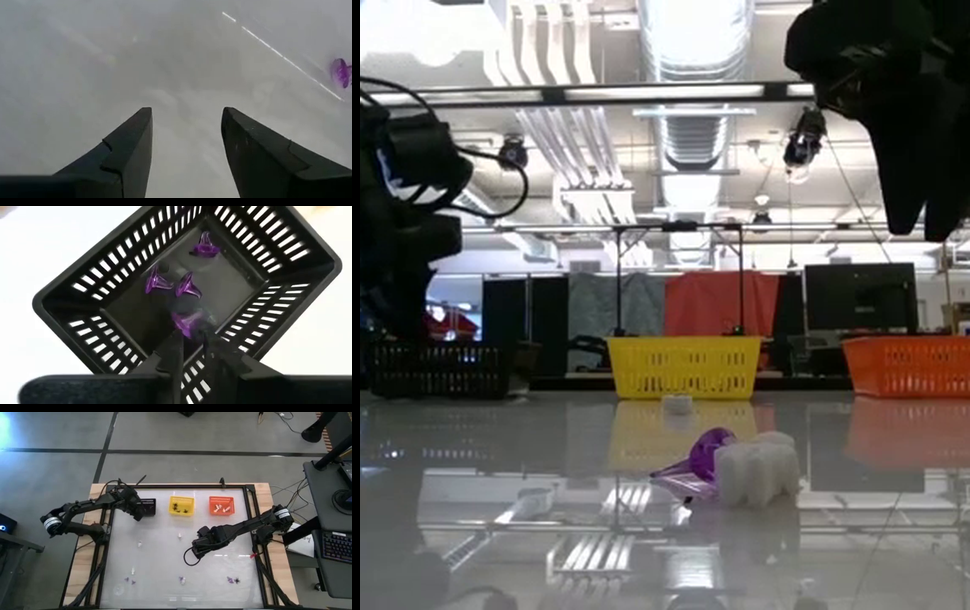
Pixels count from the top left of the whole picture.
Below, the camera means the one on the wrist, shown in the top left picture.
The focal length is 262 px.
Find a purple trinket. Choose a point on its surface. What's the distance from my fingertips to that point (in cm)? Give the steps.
Where the fingertips would meet: pixel (193, 124), depth: about 10.9 cm
Purple trinket: pixel (342, 72), depth: about 20.6 cm
Forward = object depth - fingertip depth = 20.6 - 10.9 = 9.7 cm
Right of the fingertips: about 12.8 cm
Down from the fingertips: about -2.5 cm
Distance = sqrt(forward^2 + right^2 + down^2) = sqrt(9.7^2 + 12.8^2 + (-2.5)^2) = 16.3 cm
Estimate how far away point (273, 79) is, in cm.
20.9
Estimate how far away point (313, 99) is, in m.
0.21
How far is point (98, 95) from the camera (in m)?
0.21
